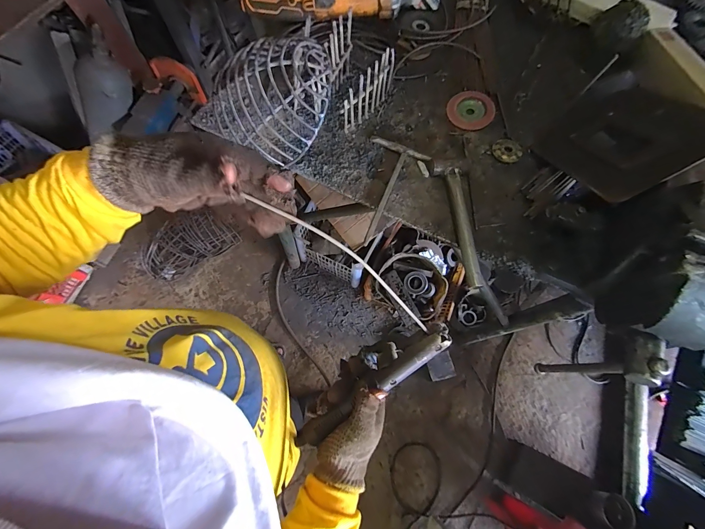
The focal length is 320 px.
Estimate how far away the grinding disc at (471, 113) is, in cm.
64.4
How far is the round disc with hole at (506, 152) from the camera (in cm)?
61.8
